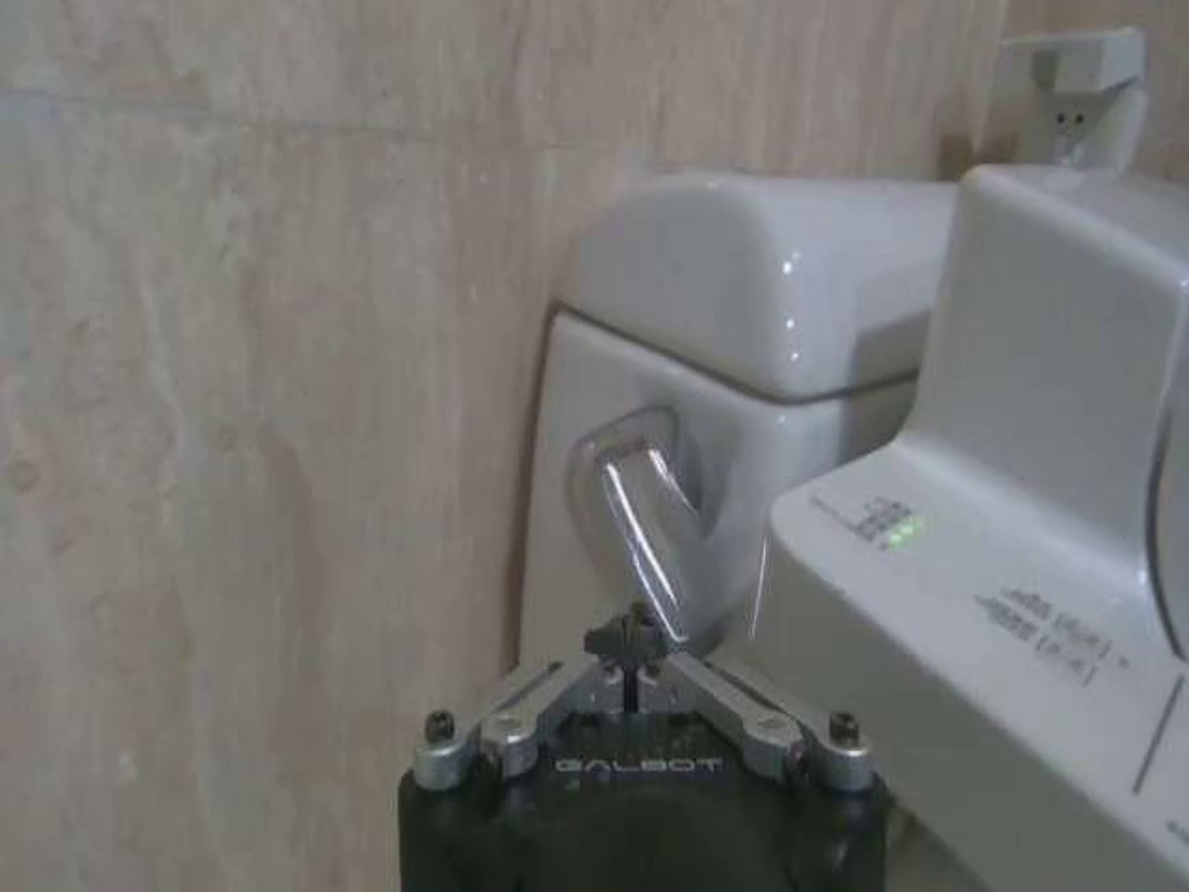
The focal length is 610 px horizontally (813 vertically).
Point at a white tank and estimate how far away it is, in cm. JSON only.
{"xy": [745, 314], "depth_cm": 24.8}
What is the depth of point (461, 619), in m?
0.390
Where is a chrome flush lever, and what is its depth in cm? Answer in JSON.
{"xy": [641, 530], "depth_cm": 24.0}
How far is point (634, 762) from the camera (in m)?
0.121
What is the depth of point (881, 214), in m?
0.294
